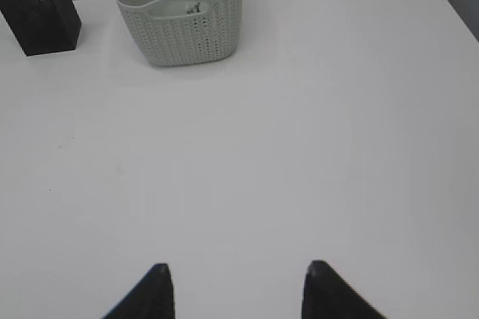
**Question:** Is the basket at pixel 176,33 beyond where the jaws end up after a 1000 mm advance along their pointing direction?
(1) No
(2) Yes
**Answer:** (1)

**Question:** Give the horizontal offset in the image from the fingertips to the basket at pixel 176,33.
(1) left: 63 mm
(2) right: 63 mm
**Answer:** (1)

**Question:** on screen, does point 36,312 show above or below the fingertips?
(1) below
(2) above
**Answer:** (1)

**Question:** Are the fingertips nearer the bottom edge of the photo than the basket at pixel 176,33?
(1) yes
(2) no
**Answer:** (1)

